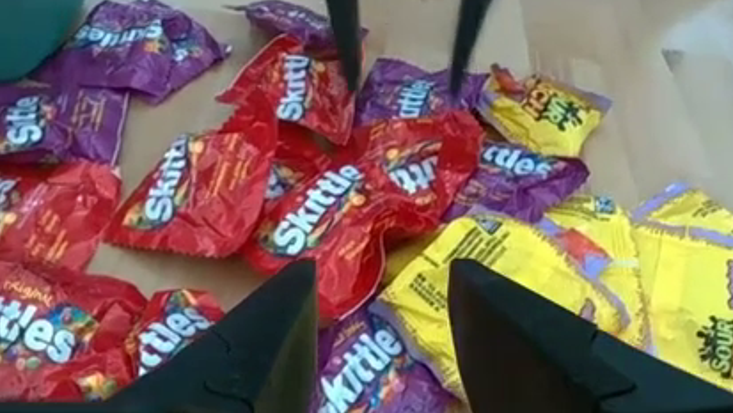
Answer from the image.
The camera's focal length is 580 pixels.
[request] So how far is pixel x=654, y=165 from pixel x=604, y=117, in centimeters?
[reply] Straight-line distance, pixel x=654, y=165 to pixel x=604, y=117: 4.2 centimeters.
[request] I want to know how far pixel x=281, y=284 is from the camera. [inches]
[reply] Pixel x=281, y=284 has a depth from the camera of 3.6 inches.
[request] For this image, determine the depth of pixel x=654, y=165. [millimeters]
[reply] Measured from the camera, pixel x=654, y=165 is 316 millimeters away.
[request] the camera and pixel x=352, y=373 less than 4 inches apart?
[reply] No.
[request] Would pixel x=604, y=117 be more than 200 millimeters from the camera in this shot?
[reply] Yes.
